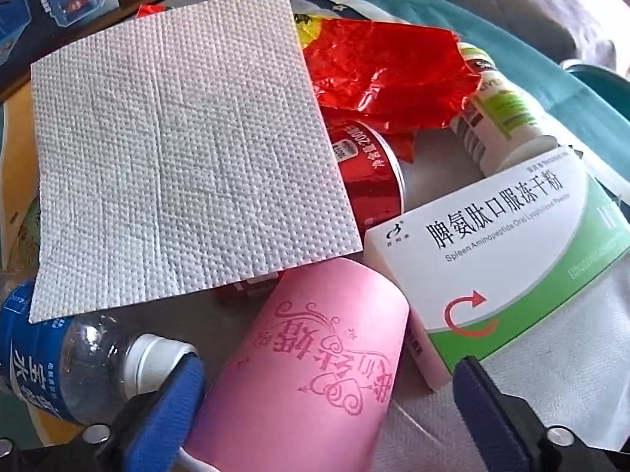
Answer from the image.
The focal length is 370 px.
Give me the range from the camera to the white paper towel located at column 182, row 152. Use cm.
14.0 centimetres

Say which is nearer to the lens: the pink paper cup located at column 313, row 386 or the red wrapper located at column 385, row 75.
the pink paper cup

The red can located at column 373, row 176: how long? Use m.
0.047 metres

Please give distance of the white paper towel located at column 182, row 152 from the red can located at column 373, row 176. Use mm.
80 millimetres

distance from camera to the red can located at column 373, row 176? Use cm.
14.7 centimetres

